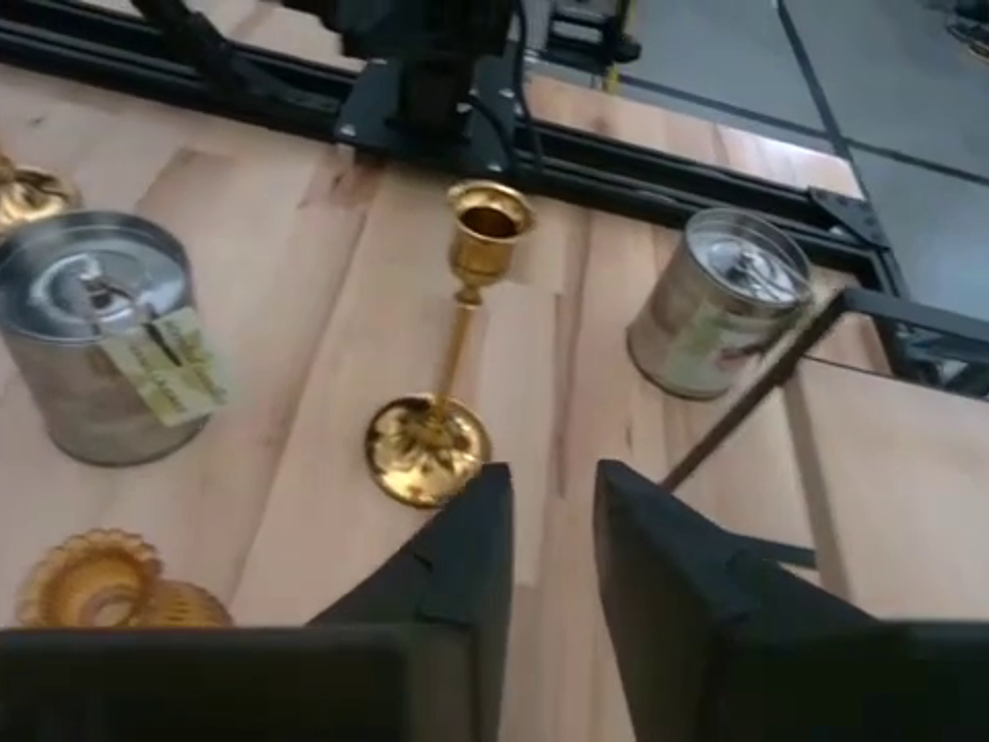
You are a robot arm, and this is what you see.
Q1. If this photo were mirrored left to right, would the part of the amber-orange bell-shaped candle stick holder near <97, 586> end up on the right half?
A1. yes

Q2. Which half of the photo, left or right, would you crop off to keep the part of the amber-orange bell-shaped candle stick holder near <97, 586>?
A2. right

